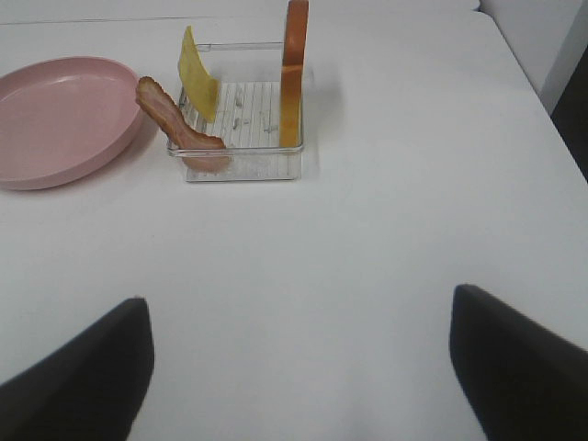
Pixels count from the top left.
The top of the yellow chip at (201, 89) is 71 mm above the table.
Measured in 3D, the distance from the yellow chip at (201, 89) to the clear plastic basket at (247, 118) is 61 mm.
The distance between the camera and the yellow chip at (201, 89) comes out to 533 mm.
